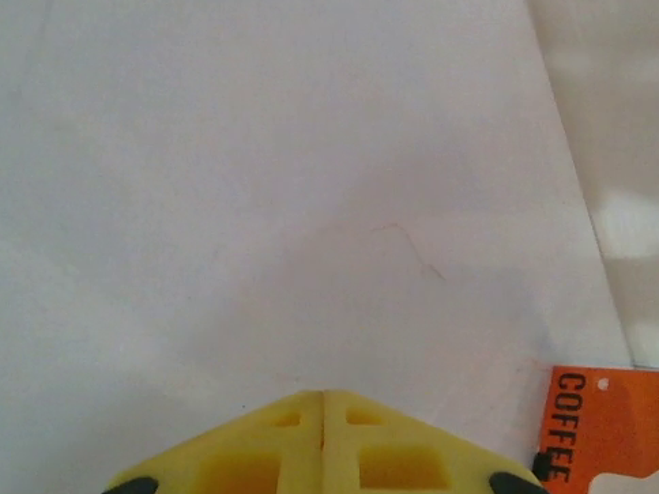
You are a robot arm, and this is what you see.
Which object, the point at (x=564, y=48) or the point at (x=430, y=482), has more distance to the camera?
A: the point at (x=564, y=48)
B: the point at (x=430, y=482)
A
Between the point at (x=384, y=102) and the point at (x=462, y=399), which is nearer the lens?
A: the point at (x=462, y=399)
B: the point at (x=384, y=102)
B
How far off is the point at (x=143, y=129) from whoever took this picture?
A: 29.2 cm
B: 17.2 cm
B
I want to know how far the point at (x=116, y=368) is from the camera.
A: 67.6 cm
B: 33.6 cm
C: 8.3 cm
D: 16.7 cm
D
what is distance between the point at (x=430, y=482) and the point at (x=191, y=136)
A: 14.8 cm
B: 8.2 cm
A
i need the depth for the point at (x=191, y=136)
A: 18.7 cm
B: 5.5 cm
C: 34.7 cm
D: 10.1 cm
A
